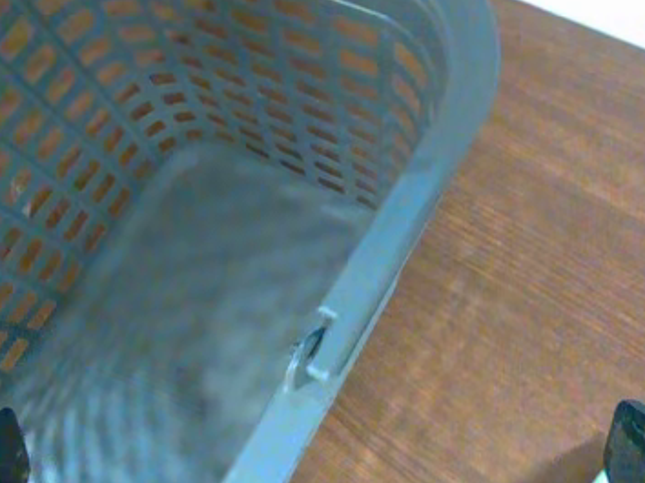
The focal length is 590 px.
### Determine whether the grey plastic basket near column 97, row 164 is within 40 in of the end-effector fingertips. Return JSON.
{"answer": true}

